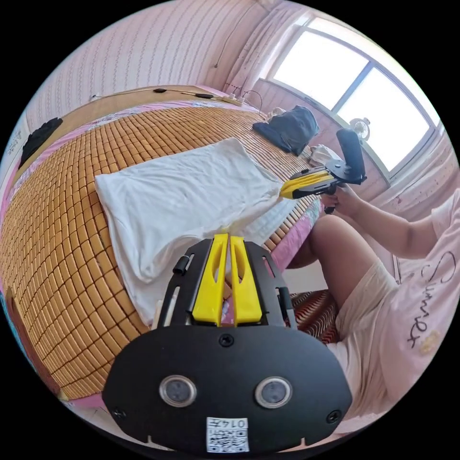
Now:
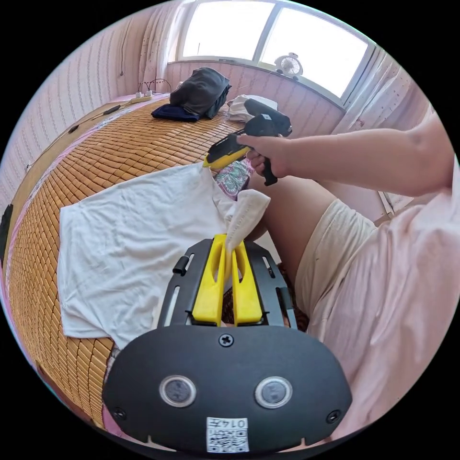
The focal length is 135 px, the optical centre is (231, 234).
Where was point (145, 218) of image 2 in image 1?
[265, 217]
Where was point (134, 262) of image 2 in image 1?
hidden
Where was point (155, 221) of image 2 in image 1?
[272, 224]
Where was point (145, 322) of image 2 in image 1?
hidden
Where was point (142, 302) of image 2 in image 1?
hidden
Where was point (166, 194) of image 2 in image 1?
[278, 207]
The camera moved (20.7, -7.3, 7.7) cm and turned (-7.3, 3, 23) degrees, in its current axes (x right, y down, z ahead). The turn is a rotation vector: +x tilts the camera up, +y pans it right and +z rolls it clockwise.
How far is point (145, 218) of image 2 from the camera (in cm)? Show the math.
Same point in image 1: (265, 217)
Lens distortion: too large to triangulate
Depth: about 24.0 cm
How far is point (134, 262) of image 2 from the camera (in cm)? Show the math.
Same point in image 1: hidden, so can't triangulate
Depth: about 20.3 cm
